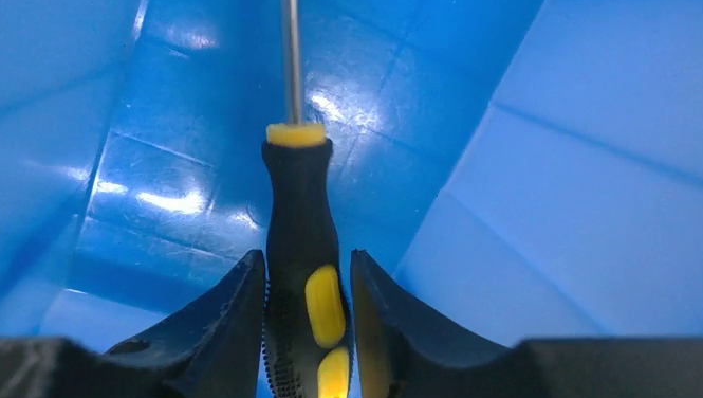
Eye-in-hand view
[INFO] pixel of the small screwdriver: column 303, row 264
